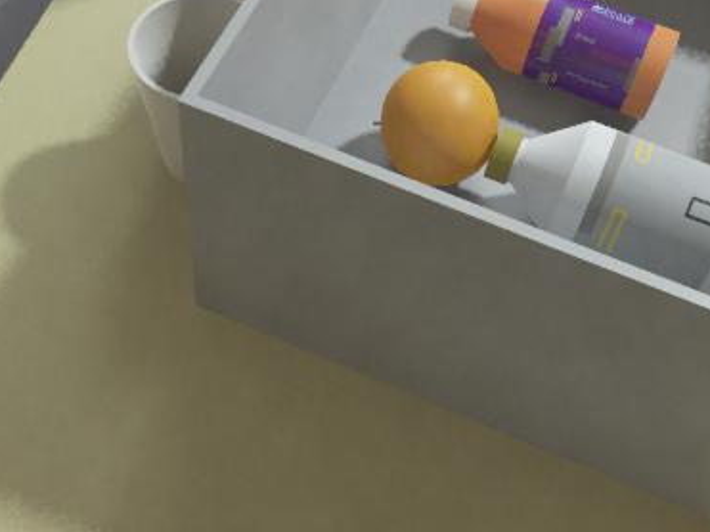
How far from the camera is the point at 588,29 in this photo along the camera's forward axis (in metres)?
0.653

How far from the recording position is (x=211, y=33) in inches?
24.27

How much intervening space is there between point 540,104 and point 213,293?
0.248 m

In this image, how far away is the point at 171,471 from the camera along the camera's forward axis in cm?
54.8

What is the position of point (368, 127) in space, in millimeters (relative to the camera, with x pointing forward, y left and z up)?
(670, -8, 84)

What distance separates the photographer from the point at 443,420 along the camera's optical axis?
575 mm

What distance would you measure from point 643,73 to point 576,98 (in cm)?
5.6

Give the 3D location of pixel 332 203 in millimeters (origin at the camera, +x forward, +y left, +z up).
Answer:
(470, 10, 26)

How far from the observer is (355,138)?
0.664 m

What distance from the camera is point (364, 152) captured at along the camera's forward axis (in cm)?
66.0

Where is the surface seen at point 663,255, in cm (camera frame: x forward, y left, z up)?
(58.3, -16.3, 0.6)

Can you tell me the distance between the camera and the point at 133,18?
704 millimetres

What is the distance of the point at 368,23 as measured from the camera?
2.342 ft

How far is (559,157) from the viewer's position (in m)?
0.591
